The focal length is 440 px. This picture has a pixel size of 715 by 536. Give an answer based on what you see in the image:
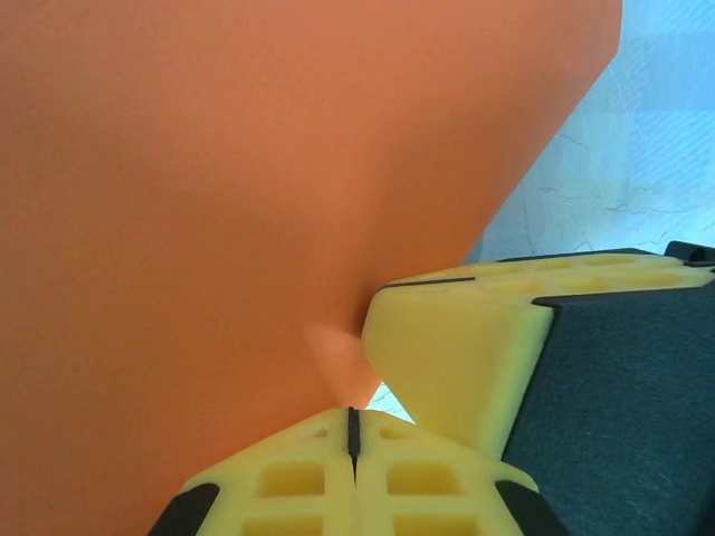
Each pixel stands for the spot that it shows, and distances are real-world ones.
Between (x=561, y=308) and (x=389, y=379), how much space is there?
0.038m

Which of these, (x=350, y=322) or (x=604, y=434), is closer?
(x=604, y=434)

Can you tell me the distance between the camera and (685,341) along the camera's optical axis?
6.4 centimetres

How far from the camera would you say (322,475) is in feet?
0.228

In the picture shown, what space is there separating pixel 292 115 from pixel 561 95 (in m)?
0.089

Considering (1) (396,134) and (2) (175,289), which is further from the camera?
(1) (396,134)

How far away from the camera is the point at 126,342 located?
6.8 centimetres

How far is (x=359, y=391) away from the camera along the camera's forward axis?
10.5 cm

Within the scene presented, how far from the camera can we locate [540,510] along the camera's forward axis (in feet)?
0.185

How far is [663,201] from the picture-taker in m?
0.215

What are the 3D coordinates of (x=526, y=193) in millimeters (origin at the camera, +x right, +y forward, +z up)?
(53, 132, 23)

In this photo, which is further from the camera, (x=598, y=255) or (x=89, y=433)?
(x=598, y=255)

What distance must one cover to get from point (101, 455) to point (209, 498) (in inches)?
0.90

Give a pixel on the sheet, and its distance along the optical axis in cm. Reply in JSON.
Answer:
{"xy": [247, 190], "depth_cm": 7.4}

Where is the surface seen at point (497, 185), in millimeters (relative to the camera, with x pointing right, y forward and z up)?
(39, 116, 22)

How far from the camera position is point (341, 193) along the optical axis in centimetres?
8.6

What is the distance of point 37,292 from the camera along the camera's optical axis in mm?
59

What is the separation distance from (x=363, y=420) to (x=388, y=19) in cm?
7.6
